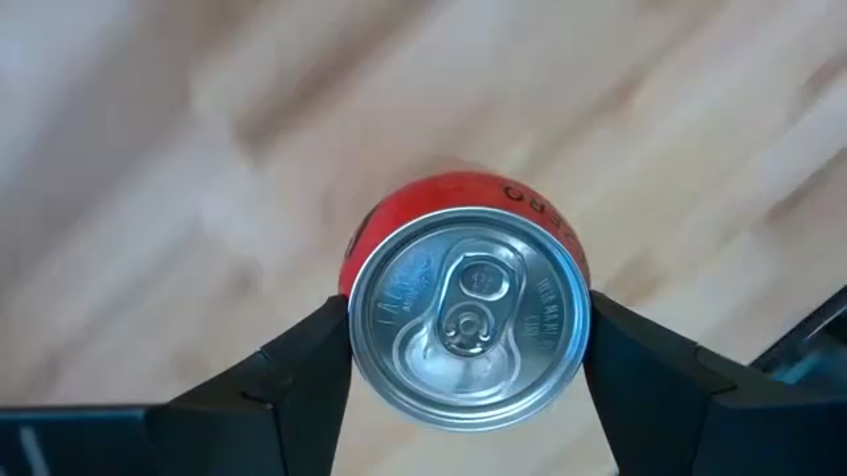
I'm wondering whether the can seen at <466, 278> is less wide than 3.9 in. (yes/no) yes
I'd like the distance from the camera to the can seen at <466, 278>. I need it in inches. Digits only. 3.7
